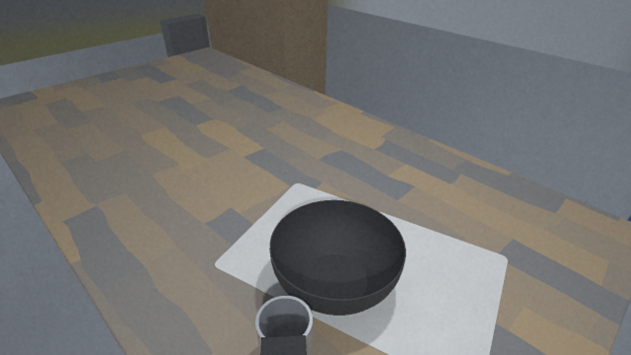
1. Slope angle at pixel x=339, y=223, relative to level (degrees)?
62°.
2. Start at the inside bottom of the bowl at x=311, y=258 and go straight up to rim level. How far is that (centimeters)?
7 centimeters.
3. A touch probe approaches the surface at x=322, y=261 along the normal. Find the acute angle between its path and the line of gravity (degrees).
1°.
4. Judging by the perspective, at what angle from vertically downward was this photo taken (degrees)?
54°.
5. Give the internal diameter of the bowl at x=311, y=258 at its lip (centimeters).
18 centimeters.
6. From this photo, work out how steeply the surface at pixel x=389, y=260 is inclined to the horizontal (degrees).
57°.
